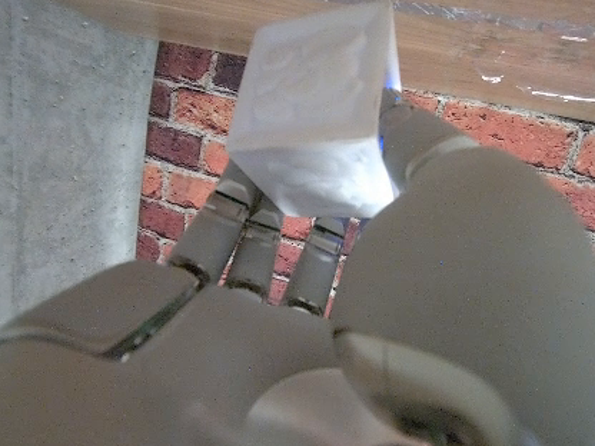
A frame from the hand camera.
Depth to pixel [169, 122], please. Measure in mm. Number only. -> 628
Depth to pixel [2, 195], please. Measure in mm. Number only. -> 508
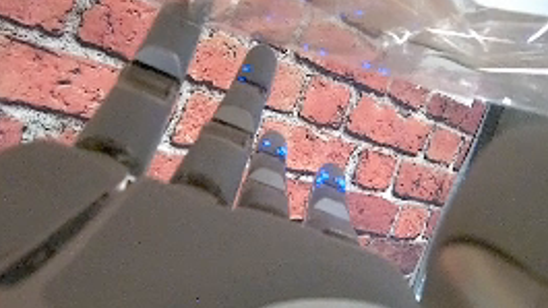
Depth to pixel [92, 54], please. Measure in mm. Number only. -> 473
Depth to pixel [356, 213], please. Measure in mm. Number only. -> 762
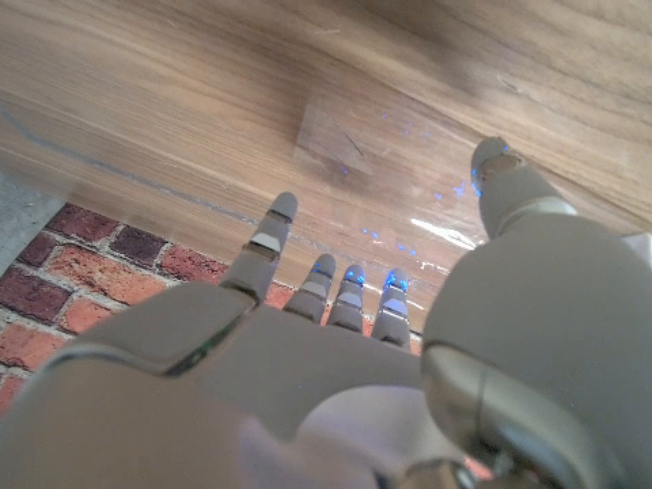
Depth to pixel [198, 203], please. Measure in mm. Number only. -> 408
Depth to pixel [52, 46], please. Measure in mm. Number only. -> 246
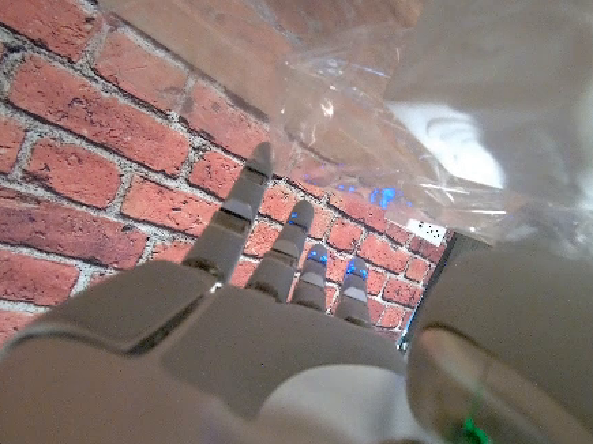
Depth to pixel [243, 0], please. Measure in mm. Number only. -> 199
Depth to pixel [32, 116], please. Measure in mm. Number only. -> 380
